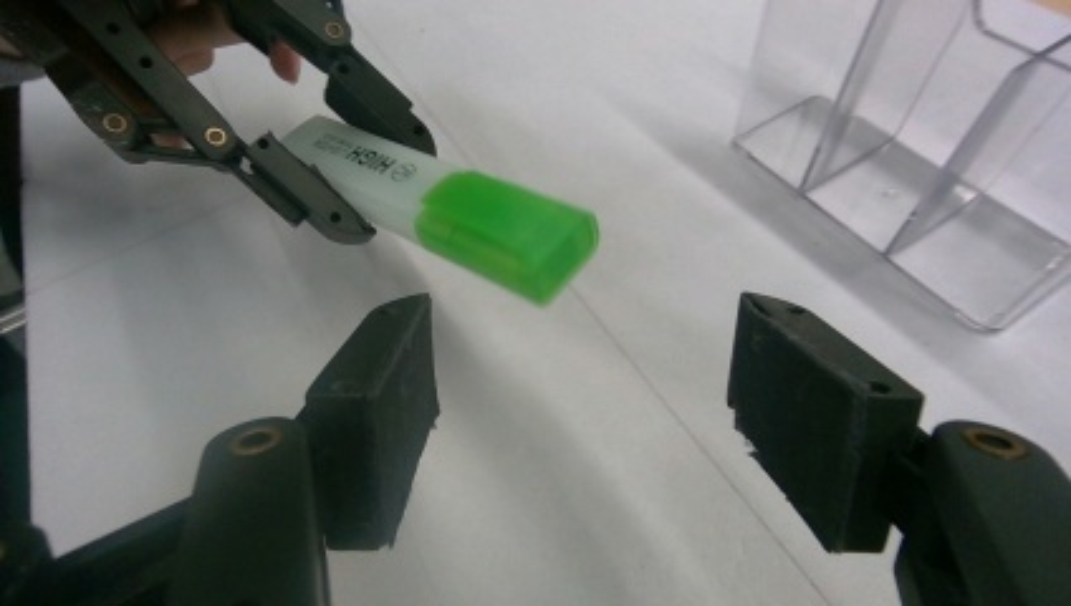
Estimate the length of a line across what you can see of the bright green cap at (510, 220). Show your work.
True size ≈ 2.3 cm
Endpoints: (483, 276), (526, 190)
Apparent size = sqrt((526 - 483)^2 + (276 - 190)^2) = 96 px
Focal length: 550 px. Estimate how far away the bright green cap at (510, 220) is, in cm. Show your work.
Depth = focal length * true size / apparent size = 550 * 2.3 / 96 = 13.2 cm
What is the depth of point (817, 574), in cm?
15.3
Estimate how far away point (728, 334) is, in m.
0.197
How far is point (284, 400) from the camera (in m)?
0.199
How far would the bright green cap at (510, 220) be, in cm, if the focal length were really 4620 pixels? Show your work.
Depth = focal length * true size / apparent size = 4620 * 2.3 / 96 = 110.7 cm
